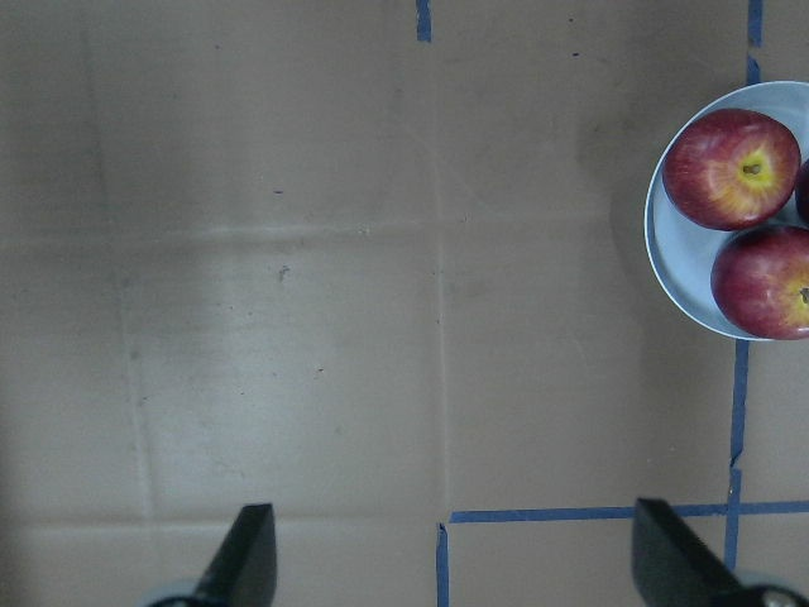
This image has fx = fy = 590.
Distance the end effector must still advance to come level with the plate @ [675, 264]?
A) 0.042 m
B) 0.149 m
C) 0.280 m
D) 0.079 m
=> C)
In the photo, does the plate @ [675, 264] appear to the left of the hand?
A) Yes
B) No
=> B)
